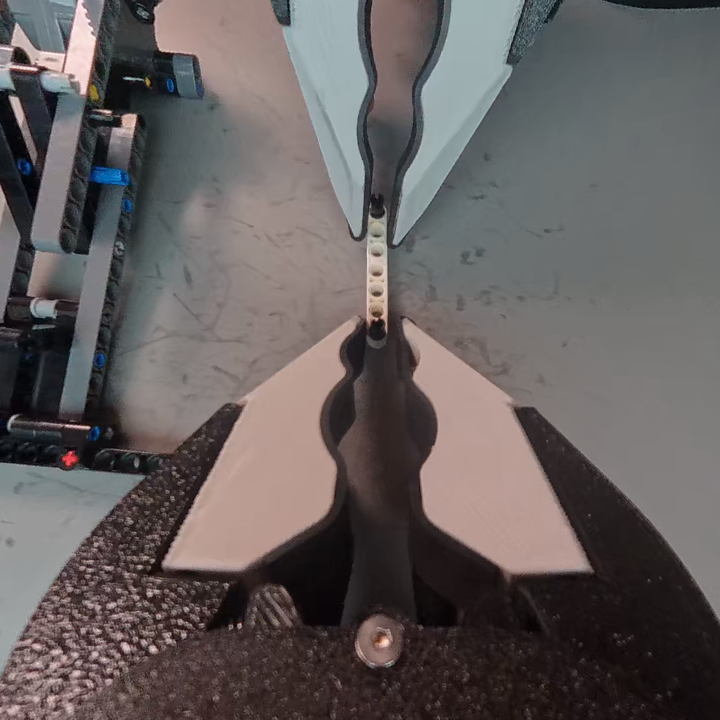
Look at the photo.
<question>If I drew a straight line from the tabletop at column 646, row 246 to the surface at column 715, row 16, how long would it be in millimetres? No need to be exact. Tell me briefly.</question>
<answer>130 millimetres or so.</answer>
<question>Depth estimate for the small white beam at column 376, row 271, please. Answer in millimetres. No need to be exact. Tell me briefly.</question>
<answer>Maybe 160 millimetres.</answer>
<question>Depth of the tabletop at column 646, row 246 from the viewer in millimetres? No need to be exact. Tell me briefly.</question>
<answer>That's 163 millimetres.</answer>
